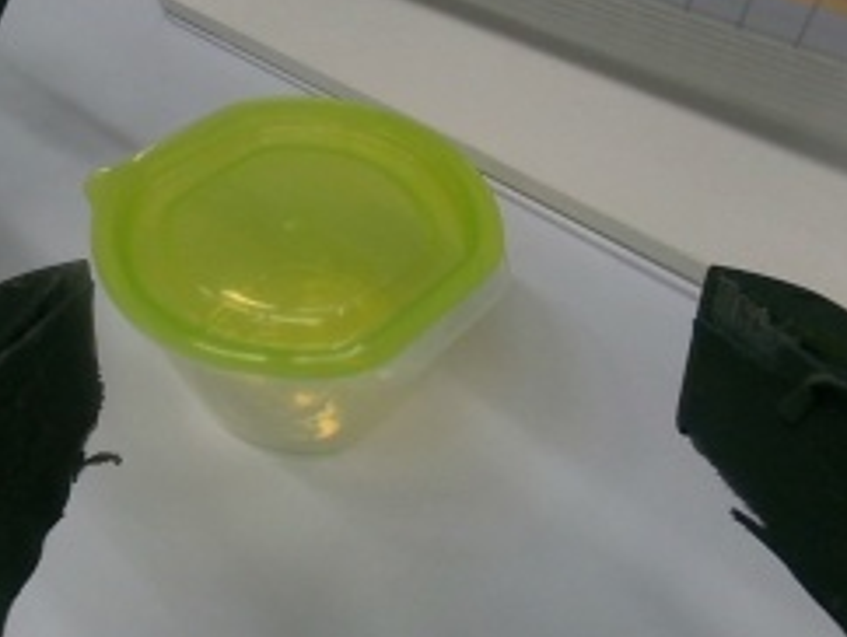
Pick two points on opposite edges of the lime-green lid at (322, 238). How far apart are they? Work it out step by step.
Actual span ≈ 10.4 cm
Opposite edges: (92, 238), (502, 238)
Span in pixels = 502 - 92 = 410 px
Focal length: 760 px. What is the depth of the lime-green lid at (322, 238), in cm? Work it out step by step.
Distance from the camera = focal length × actual span / span in pixels = 760 × 10.4 / 410 = 19.3 cm
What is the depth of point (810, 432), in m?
0.07
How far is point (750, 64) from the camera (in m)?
0.33
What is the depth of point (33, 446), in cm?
7.7
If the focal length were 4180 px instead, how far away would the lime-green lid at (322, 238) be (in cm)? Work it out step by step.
Distance from the camera = focal length × actual span / span in pixels = 4180 × 10.4 / 410 = 106.0 cm
